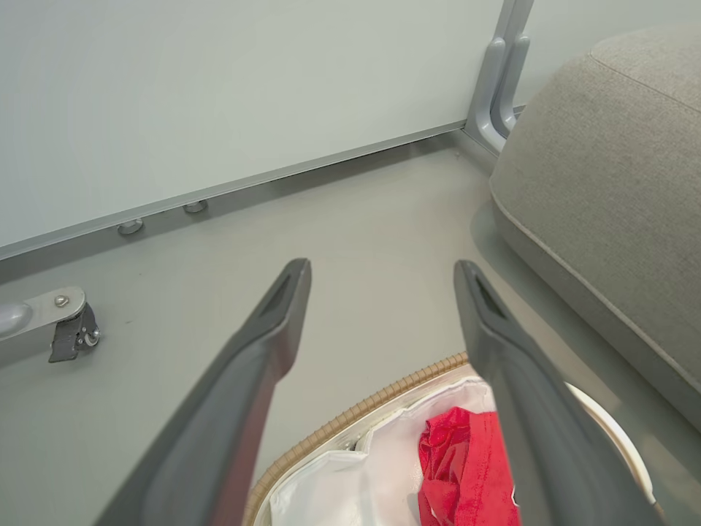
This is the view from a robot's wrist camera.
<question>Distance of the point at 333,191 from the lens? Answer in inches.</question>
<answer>26.5 inches</answer>
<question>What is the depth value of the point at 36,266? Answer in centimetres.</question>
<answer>54.5 centimetres</answer>
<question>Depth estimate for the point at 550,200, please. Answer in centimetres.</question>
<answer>42.1 centimetres</answer>
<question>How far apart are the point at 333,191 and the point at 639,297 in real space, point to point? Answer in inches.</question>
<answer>19.4 inches</answer>
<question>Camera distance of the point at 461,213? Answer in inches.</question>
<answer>25.7 inches</answer>
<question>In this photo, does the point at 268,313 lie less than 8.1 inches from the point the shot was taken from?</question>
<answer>yes</answer>
